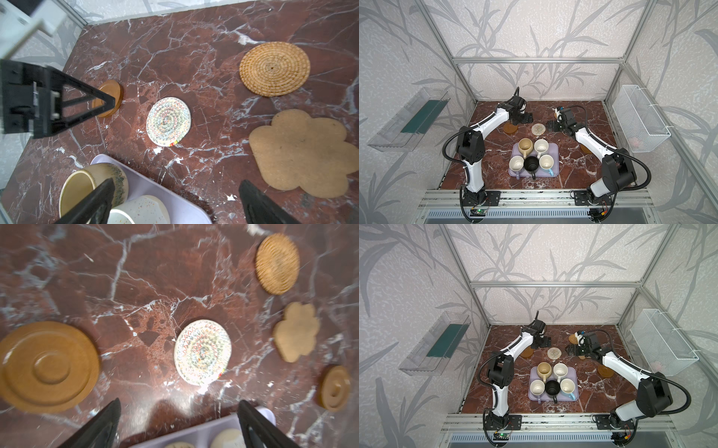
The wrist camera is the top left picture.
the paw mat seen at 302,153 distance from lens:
0.19 metres
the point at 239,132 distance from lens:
0.23 metres
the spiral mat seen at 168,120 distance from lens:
0.28 metres
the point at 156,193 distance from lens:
0.25 metres
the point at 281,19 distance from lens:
0.26 metres
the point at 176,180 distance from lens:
0.25 metres
